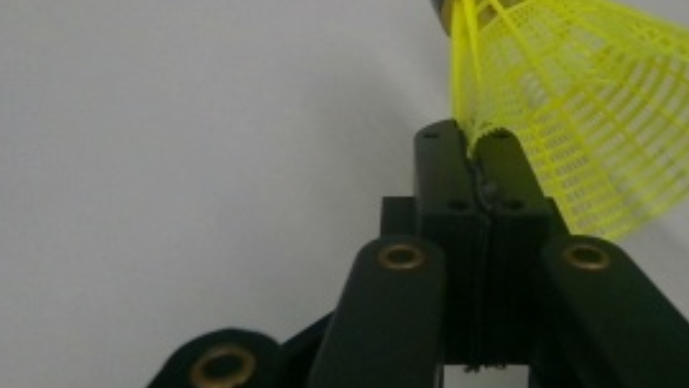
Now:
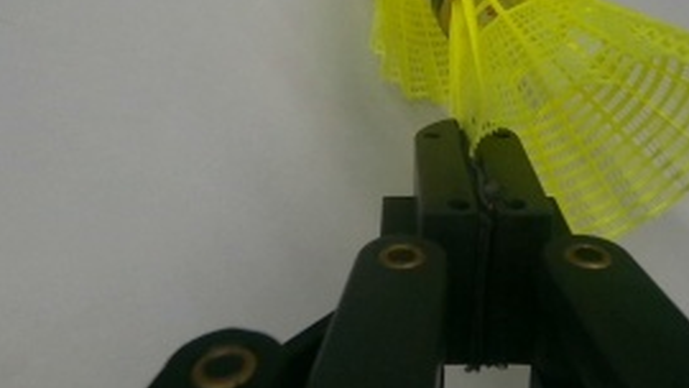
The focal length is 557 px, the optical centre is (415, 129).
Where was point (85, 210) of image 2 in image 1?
out of view
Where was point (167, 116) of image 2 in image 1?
out of view
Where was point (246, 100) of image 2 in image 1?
out of view
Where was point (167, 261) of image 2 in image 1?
out of view
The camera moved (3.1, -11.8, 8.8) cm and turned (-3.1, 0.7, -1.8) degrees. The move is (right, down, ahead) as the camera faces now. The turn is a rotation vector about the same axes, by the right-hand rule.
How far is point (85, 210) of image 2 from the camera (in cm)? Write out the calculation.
Match in image 1: out of view, so can't triangulate
Depth ≈ 12.9 cm
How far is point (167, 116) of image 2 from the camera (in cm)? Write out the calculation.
Match in image 1: out of view, so can't triangulate
Depth ≈ 14.6 cm
